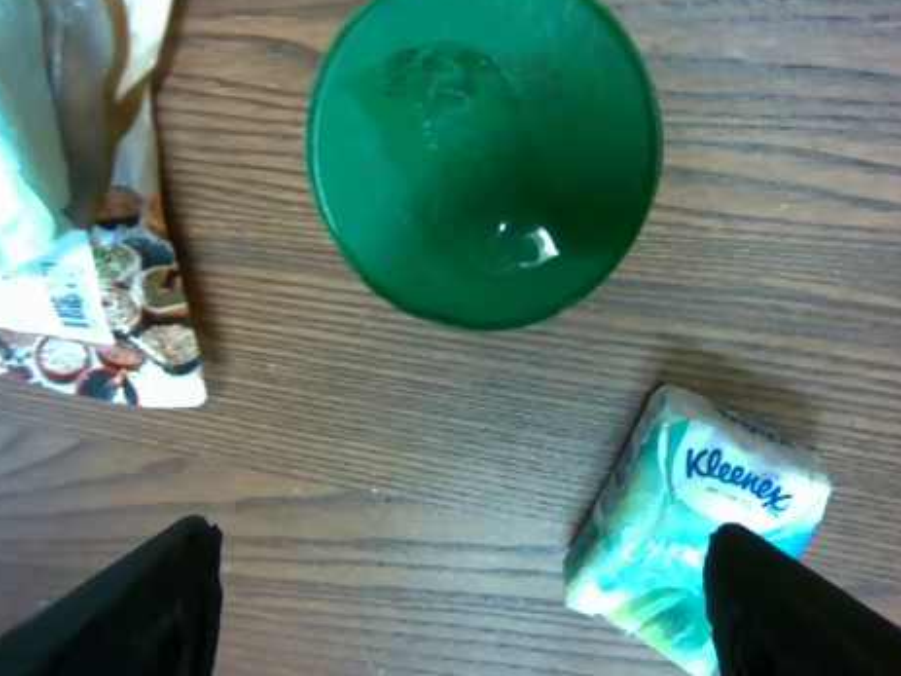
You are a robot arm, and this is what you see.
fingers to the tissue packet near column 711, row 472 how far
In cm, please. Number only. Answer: 10
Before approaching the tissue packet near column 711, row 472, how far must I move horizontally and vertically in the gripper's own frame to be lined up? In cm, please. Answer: right: 6, down: 4
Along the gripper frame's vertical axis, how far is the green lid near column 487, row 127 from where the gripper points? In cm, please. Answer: up: 6
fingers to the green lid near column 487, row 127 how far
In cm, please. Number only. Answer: 7
